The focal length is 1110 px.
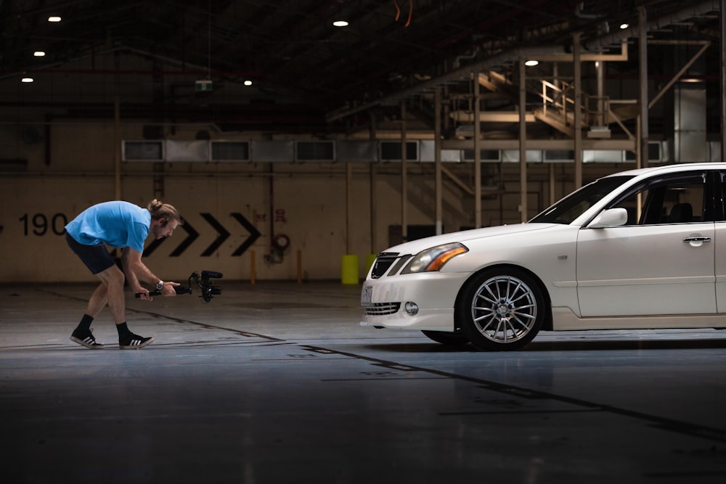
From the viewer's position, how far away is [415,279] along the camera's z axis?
9125 millimetres

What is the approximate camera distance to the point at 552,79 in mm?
26766

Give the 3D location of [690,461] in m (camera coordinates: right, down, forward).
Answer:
(1.29, 0.87, 4.36)

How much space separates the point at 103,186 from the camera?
1336 inches

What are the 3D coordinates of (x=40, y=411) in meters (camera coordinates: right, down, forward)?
(-1.70, 0.90, 5.83)

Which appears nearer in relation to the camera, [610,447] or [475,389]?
[610,447]

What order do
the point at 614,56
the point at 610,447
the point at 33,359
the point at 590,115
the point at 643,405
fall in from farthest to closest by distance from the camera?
the point at 590,115, the point at 614,56, the point at 33,359, the point at 643,405, the point at 610,447

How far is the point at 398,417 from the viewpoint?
18.2ft

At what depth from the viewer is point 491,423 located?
5348mm

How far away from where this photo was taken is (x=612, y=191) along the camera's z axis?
9.43m

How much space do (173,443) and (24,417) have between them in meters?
1.18

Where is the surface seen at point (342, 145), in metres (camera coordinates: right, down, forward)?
(-0.58, -2.73, 31.23)

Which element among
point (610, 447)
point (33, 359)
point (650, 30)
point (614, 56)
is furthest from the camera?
point (614, 56)

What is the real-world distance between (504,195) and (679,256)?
26243mm

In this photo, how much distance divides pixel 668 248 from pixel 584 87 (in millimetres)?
24966

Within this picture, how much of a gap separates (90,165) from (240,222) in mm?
4916

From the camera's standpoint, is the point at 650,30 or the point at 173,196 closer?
the point at 650,30

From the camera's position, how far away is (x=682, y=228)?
9320 mm

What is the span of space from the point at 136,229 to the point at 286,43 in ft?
56.1

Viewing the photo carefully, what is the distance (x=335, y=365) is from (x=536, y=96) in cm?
2214

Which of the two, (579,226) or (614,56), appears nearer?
(579,226)

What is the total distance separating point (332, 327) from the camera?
41.0ft

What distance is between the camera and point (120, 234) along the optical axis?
9578 mm
